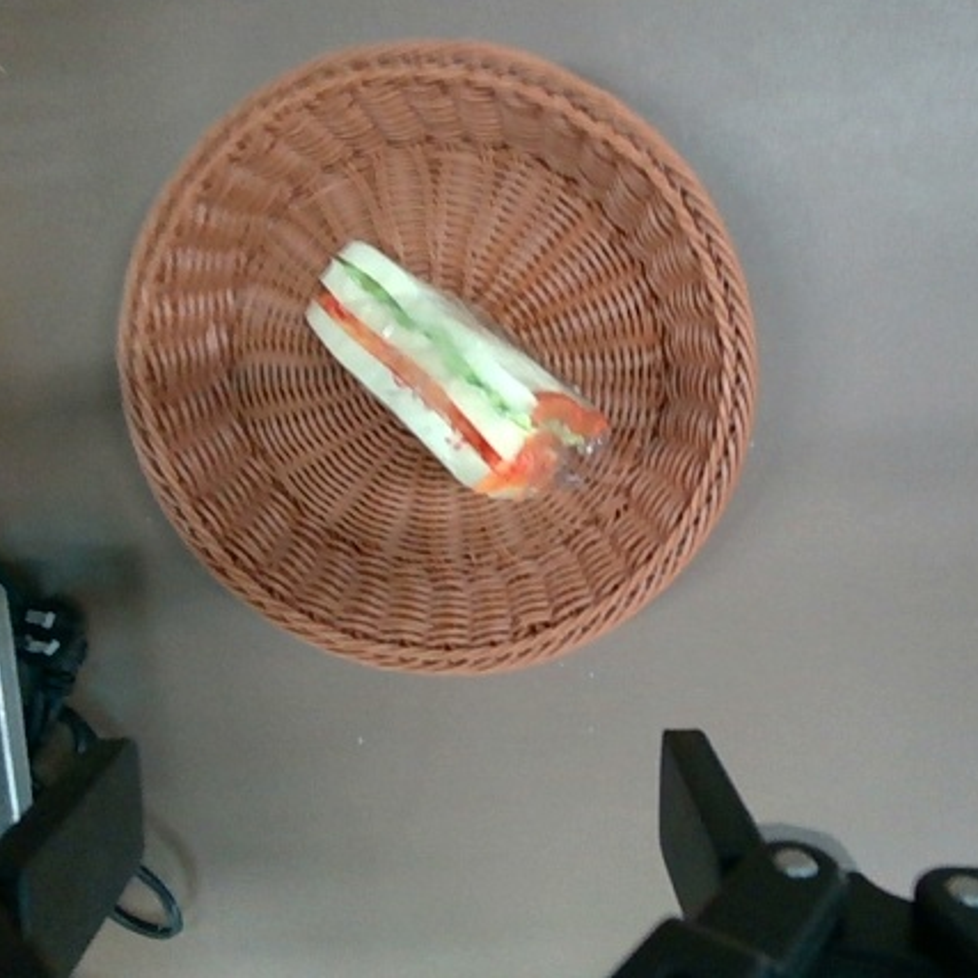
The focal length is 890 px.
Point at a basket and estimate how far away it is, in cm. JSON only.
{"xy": [232, 500], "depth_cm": 45.1}
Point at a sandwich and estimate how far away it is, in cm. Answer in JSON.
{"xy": [447, 369], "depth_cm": 36.2}
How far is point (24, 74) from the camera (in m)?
0.430
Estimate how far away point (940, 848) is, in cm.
52.4
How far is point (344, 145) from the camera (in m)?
0.414
